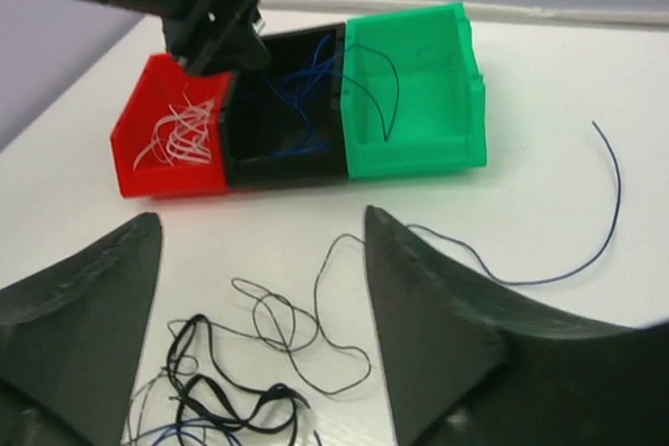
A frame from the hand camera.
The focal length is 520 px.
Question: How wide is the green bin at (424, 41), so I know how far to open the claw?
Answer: 11.6 cm.

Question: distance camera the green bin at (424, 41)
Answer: 55.2 cm.

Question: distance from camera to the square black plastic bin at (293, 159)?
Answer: 48.2 cm.

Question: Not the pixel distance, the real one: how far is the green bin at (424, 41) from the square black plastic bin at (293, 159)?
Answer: 20.2 cm.

